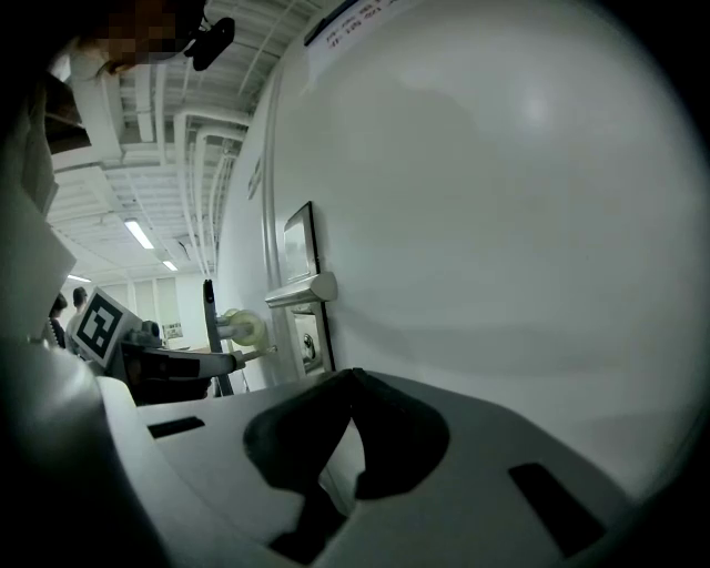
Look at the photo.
Query: Can you tell if the spot at (297, 194) is more than 10 cm away from the camera?
Result: yes
Query: Can you tell if the spot at (316, 168) is more than 10 cm away from the camera?
Result: yes
Query: Can you tell if the spot at (385, 307) is more than 30 cm away from the camera?
Result: no
